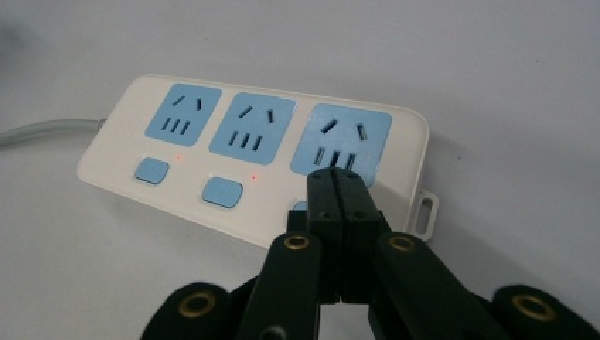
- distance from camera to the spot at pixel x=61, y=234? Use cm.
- 18.3 cm
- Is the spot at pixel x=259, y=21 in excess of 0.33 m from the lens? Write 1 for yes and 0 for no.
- 0
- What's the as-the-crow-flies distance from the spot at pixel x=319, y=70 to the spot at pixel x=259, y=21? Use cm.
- 6.9 cm
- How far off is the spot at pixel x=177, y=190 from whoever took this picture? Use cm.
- 13.6 cm
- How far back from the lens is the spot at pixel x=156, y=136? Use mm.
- 153 mm
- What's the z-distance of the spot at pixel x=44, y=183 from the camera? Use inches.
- 8.1 in
